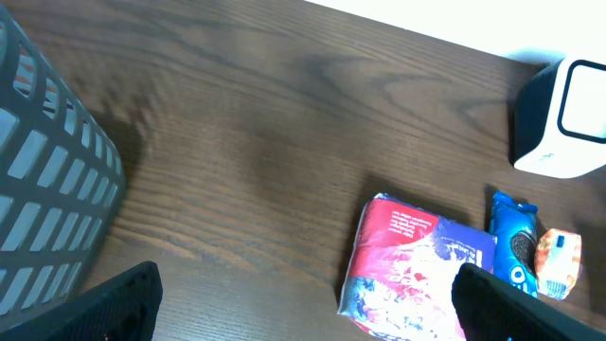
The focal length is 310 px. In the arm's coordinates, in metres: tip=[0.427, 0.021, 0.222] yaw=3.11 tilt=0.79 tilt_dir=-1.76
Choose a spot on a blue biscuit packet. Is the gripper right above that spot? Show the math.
Blue biscuit packet: at (514, 216)
Spot straight below the gripper: (268, 274)
Offset right in the picture ≈ 0.266 m
Offset up in the picture ≈ 0.062 m
Picture right, in the arm's axes = (cos(yaw), sin(yaw)) = (cos(3.11), sin(3.11)) = (-1.000, 0.032)
Picture up, in the arm's axes = (-sin(yaw), cos(yaw)) = (-0.032, -1.000)
Move = offset right × picture right + offset up × picture up = 0.266 × (-1.000, 0.032) + 0.062 × (-0.032, -1.000) = (-0.268, -0.053) m
Goal = tip + move = (0.427, 0.021) + (-0.268, -0.053) = (0.159, -0.032) m
Length of the move = √((-0.268)² + (-0.053)²) = 0.273 m
Lined up (within 0.02 m)? 0.273 ≥ 0.02, so no
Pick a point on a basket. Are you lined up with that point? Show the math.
Basket: at (62, 174)
Spot straight below the gripper: (268, 274)
Offset right in the picture ≈ -0.158 m
Offset up in the picture ≈ 0.068 m
Picture right, in the arm's axes = (cos(yaw), sin(yaw)) = (cos(3.11), sin(3.11)) = (-1.000, 0.032)
Picture up, in the arm's axes = (-sin(yaw), cos(yaw)) = (-0.032, -1.000)
Move = offset right × picture right + offset up × picture up = -0.158 × (-1.000, 0.032) + 0.068 × (-0.032, -1.000) = (0.156, -0.073) m
Goal = tip + move = (0.427, 0.021) + (0.156, -0.073) = (0.583, -0.052) m
Length of the move = √(0.156² + (-0.073)²) = 0.172 m
Lined up (within 0.02 m)? 0.172 ≥ 0.02, so no
